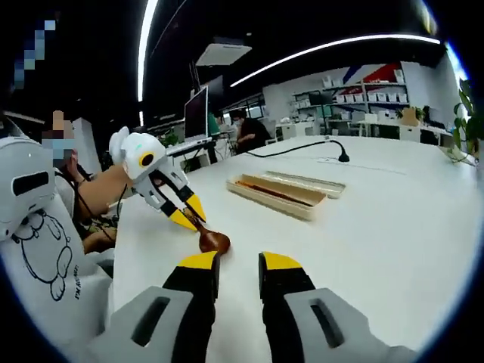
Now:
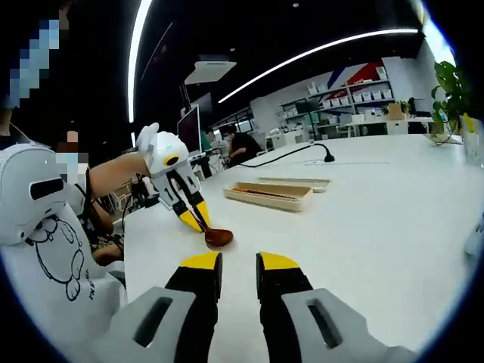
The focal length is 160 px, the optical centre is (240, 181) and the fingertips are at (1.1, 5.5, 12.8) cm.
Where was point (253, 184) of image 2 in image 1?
[260, 179]
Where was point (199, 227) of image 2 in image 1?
[193, 226]
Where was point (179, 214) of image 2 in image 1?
[169, 214]
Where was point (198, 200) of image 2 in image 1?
[188, 194]
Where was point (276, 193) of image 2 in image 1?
[286, 194]
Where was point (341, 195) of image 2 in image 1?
[355, 202]
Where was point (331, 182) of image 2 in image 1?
[346, 187]
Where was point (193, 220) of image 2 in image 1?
[185, 220]
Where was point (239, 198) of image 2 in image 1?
[243, 193]
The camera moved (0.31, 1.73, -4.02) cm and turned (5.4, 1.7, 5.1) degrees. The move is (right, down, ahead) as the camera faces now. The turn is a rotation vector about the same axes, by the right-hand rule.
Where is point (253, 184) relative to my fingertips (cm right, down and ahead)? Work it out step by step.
Same point in image 1: (260, 179)
Lens distortion: small
With the camera's turn undone = (260, 179) rotated by (-5.4, -1.7, -5.1) degrees = (256, 193)
Disparity in y = 193 - 184 = 9 px, too small to triangulate
Depth ≈ 38.6 cm
Right of the camera = (x - centre x) × depth / focal length = (253 - 240) × 38.6 / 160 = 3.1 cm
Down from the camera = (y - centre y) × depth / focal length = (184 - 181) × 38.6 / 160 = 0.7 cm
Offset = (right, down, depth) - fingertips = (3.1, 0.7, 38.6) - (1.1, 5.5, 12.8) = (2.0, -4.8, 25.8) cm
Between the fingers? no
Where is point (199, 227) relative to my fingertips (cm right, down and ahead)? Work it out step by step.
Same point in image 1: (193, 226)
Lens distortion: small
With the camera's turn undone = (193, 226) rotated by (-5.4, -1.7, -5.1) degrees = (191, 248)
Disparity in y = 248 - 227 = 21 px
Pixels from centre = 248 - 181 = 67 px
Depth = (focal length × move down - pixels from centre × move ahead) / disparity = (160 × 1.73 - 67 × (-4.02)) / 21 = (276.8 - (-269.34)) / 21 = 546.14 / 21 = 26.0 cm
Right of the camera ≈ -7.1 cm
Down from the camera ≈ 7.9 cm
Offset = (right, down, depth) - fingertips = (-7.1, 7.9, 26.0) - (1.1, 5.5, 12.8) = (-8.2, 2.4, 13.2) cm
Between the fingers? no
